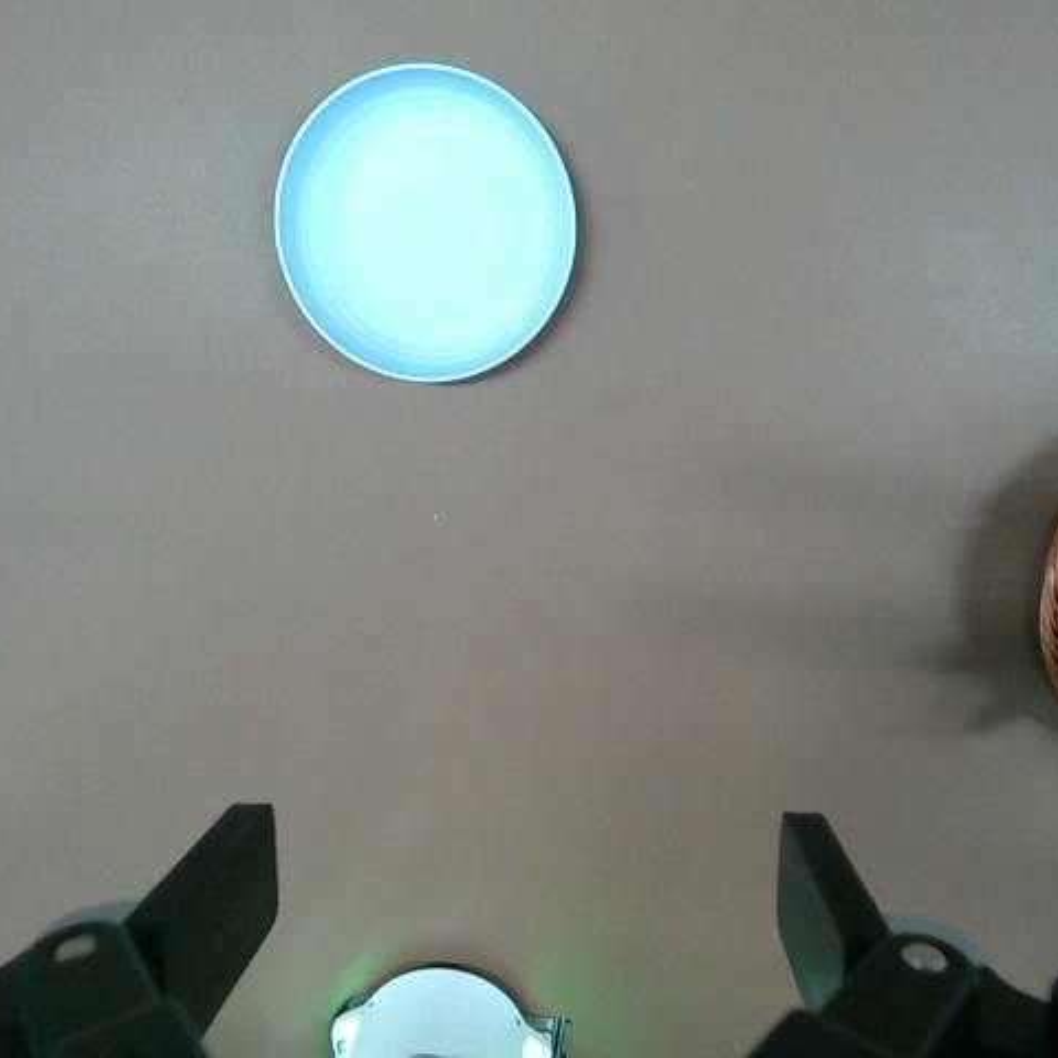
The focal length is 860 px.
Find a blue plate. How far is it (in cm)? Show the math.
Location: (424, 223)
Endpoints: (426, 65), (426, 382)
Apparent size = 382 - 65 = 317 px
Physical size: about 19.8 cm
Distance from the camera = focal length * physical size / apparent size = 860 * 19.8 / 317 = 53.7 cm
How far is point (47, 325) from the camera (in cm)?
59.2
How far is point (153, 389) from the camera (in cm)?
60.3
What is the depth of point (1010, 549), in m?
0.628
